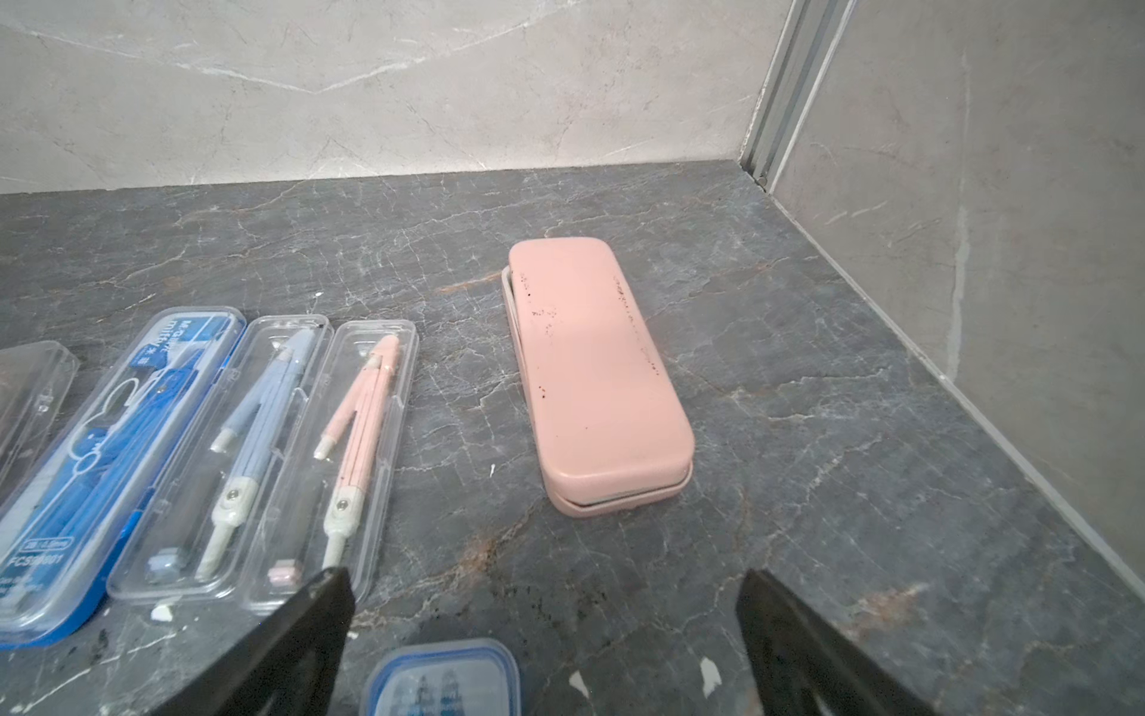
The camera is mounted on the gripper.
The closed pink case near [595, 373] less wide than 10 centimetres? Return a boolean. True
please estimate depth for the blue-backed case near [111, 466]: That's 18.1 centimetres.
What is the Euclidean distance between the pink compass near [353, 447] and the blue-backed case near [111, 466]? Somewhere around 10.4 centimetres.
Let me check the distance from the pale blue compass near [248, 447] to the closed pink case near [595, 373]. It's about 17.0 centimetres.
